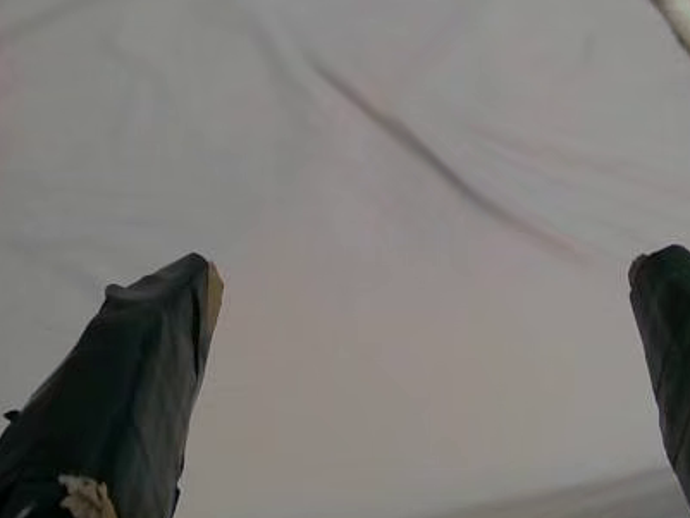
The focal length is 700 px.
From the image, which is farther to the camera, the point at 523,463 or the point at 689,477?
the point at 523,463

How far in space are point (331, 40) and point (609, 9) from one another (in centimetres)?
47.8

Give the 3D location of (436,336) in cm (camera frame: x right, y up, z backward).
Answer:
(6.6, -5.4, -50.5)

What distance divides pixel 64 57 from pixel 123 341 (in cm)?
46.5

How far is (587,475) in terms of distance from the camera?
1.676ft

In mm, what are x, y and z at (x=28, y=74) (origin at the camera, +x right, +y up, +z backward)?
(-215, 126, -463)

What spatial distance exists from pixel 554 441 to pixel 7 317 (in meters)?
0.37

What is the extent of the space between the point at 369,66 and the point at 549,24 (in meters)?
0.31

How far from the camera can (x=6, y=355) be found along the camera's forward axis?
0.37 metres

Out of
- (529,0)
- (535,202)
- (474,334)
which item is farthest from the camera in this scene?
(529,0)

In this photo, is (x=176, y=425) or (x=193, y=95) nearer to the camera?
(x=176, y=425)

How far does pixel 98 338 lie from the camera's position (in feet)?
0.26

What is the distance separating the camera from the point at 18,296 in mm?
389

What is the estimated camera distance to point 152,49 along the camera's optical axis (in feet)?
1.71

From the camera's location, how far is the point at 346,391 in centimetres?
45.4

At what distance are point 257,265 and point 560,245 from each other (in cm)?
29.0

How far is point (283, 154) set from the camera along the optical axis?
525 mm

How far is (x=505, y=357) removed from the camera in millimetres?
525

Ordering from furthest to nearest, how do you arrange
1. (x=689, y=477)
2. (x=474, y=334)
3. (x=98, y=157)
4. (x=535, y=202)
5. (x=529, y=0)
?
(x=529, y=0) → (x=535, y=202) → (x=474, y=334) → (x=98, y=157) → (x=689, y=477)

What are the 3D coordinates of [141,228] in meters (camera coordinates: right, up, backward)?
(-0.129, 0.021, -0.442)

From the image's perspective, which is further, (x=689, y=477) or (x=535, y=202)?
(x=535, y=202)

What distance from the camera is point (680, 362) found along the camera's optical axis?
8.8cm

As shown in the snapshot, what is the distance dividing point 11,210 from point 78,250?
0.04m
